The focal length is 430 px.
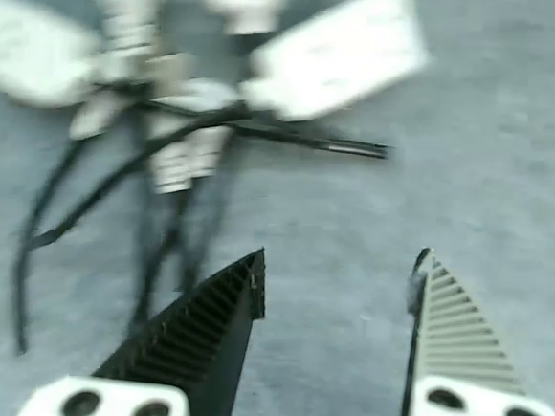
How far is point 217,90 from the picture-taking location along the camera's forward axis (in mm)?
167

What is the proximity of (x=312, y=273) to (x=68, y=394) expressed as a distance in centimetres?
12.9

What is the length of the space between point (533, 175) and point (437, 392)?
12.5 cm

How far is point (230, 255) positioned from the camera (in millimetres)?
198

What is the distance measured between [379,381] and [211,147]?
0.132m

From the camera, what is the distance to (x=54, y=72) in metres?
0.160

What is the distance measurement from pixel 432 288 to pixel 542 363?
4.78 inches

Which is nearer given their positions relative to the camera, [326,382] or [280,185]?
[280,185]

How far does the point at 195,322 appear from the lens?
100 millimetres

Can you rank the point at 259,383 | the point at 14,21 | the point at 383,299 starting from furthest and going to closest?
the point at 259,383
the point at 383,299
the point at 14,21

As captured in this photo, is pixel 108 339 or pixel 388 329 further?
pixel 108 339

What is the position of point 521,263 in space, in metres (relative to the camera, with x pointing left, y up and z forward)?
(-0.101, -0.023, 0.178)

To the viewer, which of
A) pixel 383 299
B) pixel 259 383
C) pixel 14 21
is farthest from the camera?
pixel 259 383

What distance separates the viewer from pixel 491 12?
15.5 cm

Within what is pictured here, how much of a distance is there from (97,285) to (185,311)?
5.04 inches

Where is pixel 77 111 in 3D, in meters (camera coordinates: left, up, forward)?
(0.088, 0.042, 0.190)

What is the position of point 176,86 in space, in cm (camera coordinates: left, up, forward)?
(3.9, 4.7, 16.5)

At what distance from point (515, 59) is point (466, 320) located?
11.0cm

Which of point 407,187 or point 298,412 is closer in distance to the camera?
point 407,187

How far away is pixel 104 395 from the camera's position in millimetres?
75

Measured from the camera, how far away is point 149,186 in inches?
7.65

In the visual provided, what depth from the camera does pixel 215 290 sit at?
112 millimetres

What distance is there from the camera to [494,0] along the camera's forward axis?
154 millimetres
